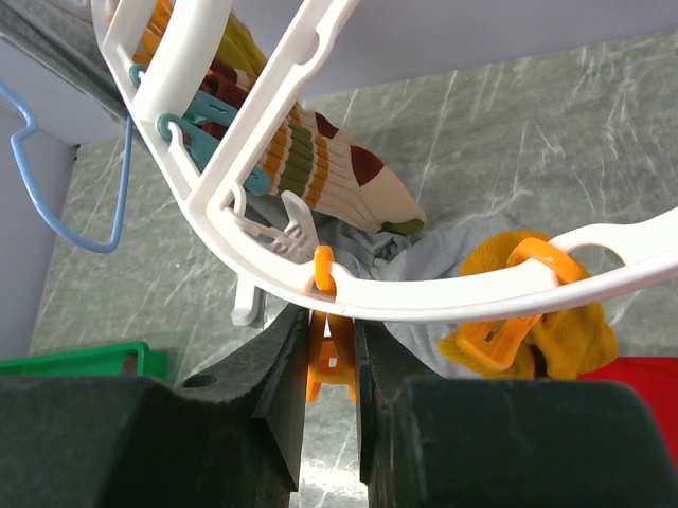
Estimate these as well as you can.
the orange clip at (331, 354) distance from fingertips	23 millimetres
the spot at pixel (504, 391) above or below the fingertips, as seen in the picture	below
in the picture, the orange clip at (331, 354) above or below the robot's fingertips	below
